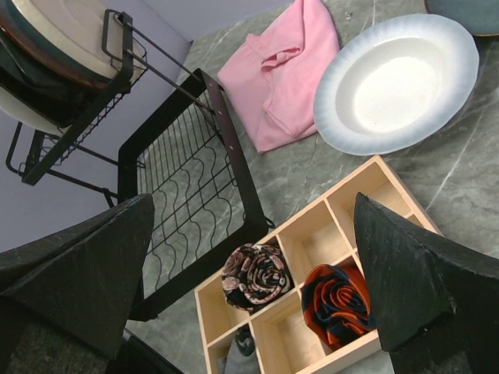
Is the white plate located at (x=403, y=77) farther left than the robot hand? (yes/no) -> No.
Given a maximum fingertip travel of 43 centimeters, is the wooden tray located at (x=319, y=236) out of reach of the gripper? (yes/no) -> No.
Against the white plate located at (x=403, y=77), is the wooden tray located at (x=319, y=236) down or up in the picture? -> Down.
